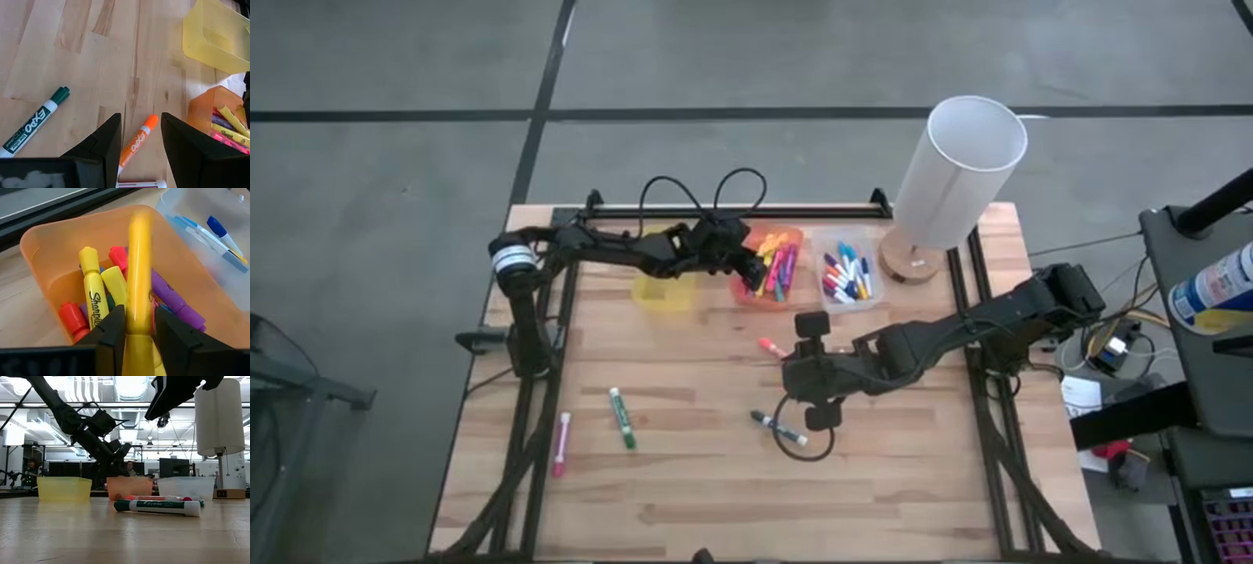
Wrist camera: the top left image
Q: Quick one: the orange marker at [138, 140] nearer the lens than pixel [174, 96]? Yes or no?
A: yes
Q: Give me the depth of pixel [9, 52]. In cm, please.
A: Approximately 24.0 cm.
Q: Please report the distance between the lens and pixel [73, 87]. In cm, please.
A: I'd say 26.2 cm.
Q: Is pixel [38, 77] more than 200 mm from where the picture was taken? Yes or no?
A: yes
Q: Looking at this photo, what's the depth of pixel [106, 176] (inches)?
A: Its depth is about 2.6 in.
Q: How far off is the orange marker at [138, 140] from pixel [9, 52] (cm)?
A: Straight line: 23.2 cm.
